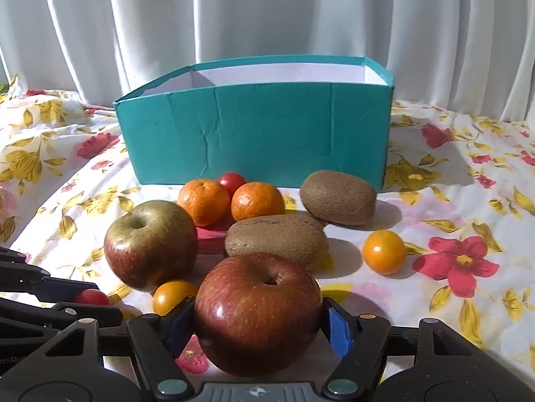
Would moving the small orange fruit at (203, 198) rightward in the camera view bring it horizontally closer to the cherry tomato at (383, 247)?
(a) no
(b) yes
b
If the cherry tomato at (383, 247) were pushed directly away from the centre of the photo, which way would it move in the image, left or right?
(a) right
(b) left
a
